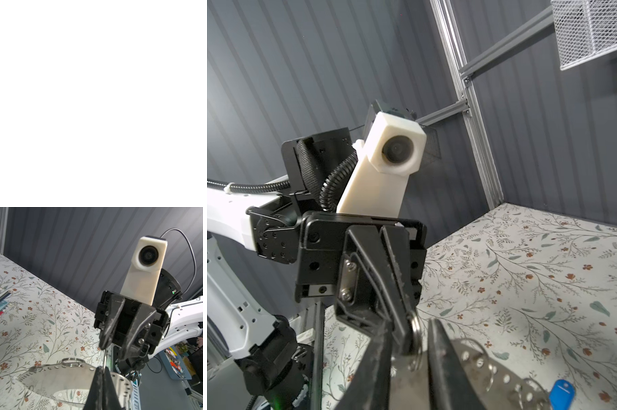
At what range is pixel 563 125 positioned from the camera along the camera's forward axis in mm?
577

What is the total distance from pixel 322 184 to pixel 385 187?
7.9cm

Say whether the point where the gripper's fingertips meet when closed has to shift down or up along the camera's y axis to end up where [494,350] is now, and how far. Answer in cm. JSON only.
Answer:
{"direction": "down", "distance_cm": 17.9}

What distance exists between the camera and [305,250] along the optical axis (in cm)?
15.6

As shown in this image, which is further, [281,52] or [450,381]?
[281,52]

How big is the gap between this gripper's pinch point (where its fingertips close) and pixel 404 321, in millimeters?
19

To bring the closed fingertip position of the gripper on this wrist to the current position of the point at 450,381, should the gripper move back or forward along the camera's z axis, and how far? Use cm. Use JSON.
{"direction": "back", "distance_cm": 3.1}

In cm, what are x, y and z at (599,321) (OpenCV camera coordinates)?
(29.5, 17.1, 36.8)

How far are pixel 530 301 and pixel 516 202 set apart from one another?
47.9 cm

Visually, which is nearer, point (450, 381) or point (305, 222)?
point (450, 381)

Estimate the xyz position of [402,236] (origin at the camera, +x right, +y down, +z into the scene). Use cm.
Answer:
(-0.7, 2.1, 16.7)

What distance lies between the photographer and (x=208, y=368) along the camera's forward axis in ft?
2.13

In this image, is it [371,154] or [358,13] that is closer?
[371,154]

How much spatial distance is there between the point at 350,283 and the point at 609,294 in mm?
459

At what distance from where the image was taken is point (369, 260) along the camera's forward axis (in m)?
0.14

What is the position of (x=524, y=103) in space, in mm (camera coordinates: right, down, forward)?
(319, -273, 652)

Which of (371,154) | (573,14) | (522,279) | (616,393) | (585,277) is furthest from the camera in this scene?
(522,279)

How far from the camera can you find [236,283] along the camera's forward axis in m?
0.40

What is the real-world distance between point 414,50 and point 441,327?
2.776ft

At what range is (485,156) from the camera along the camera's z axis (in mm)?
879

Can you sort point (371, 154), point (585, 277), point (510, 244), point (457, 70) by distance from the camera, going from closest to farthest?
point (371, 154) < point (585, 277) < point (510, 244) < point (457, 70)

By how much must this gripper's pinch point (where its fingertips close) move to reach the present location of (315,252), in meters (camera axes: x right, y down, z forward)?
(-0.066, -0.018, 0.064)

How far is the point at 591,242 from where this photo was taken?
1.707 ft

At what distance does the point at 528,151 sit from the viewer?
713mm

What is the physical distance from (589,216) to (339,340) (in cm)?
70.9

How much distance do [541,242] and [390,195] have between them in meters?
0.54

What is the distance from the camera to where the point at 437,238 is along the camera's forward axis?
2.880 ft
